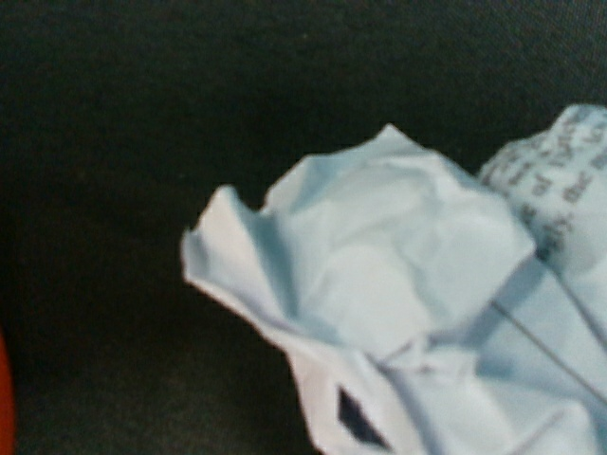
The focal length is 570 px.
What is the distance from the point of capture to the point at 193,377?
0.100 m

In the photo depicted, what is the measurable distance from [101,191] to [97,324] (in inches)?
0.91

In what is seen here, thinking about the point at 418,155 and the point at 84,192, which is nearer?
the point at 418,155

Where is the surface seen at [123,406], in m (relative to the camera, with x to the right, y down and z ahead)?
(-0.031, 0.031, 0.100)

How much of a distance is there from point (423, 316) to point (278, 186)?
0.090ft

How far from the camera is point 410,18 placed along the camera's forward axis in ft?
0.327

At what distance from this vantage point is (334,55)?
0.100m

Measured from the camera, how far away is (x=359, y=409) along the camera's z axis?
6.1 cm

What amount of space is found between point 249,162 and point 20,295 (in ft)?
0.150

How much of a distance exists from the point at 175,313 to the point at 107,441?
25mm

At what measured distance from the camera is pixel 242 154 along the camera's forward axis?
0.100m

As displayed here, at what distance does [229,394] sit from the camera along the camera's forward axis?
0.100 meters

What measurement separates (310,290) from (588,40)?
72 mm

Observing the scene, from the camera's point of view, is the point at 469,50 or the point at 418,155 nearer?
the point at 418,155

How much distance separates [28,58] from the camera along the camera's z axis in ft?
0.332

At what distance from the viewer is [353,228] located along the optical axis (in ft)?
0.199

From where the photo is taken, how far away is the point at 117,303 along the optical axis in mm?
100

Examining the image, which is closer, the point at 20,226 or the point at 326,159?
the point at 326,159

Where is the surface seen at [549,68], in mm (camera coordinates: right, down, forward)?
(42, -27, 99)

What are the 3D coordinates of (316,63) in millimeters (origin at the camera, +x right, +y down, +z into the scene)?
(2, -29, 100)

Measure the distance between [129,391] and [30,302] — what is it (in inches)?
0.90
